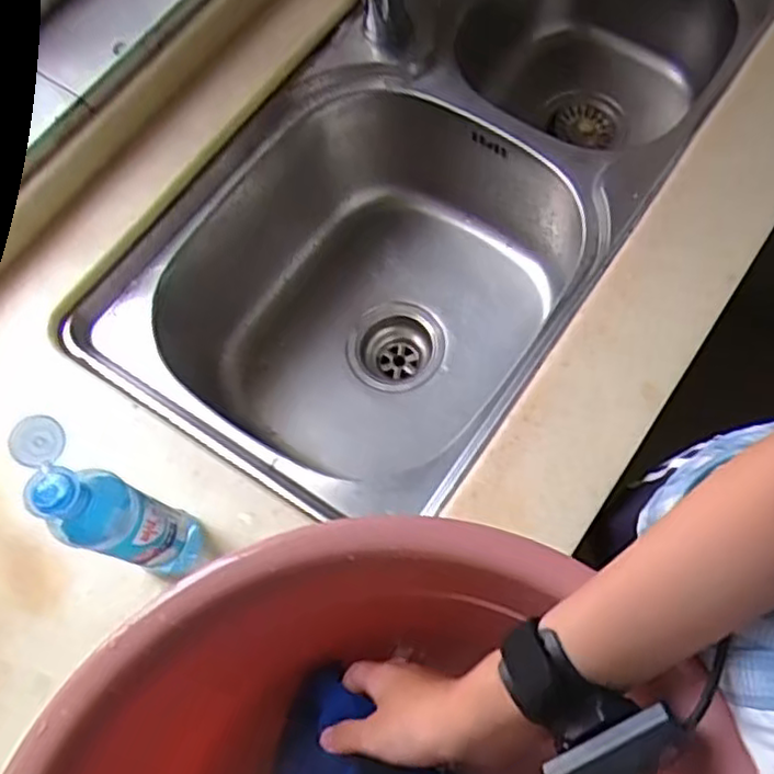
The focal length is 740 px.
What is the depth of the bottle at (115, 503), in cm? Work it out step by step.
Edge pixels: (10, 432), (200, 566)
Real size: about 15.9 cm
Size in the image = sqrt((200 - 10)^2 + (566 - 432)^2) = 232 px
Depth = focal length * real size / size in the image = 740 * 15.9 / 232 = 50.7 cm
